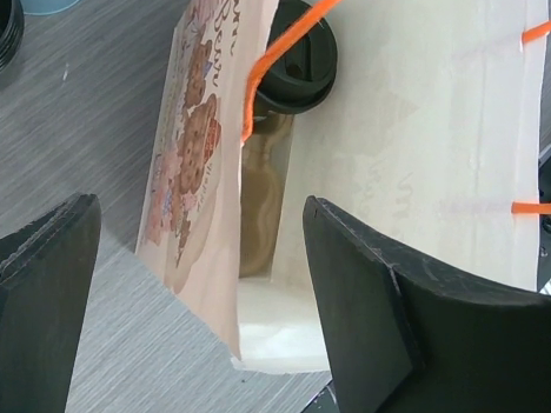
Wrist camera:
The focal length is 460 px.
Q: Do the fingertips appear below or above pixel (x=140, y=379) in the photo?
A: Above
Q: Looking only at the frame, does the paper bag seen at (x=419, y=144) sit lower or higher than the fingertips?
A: Higher
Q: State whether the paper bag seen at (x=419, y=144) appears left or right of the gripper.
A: Right
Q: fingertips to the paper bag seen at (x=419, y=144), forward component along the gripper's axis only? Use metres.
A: ~0.079 m
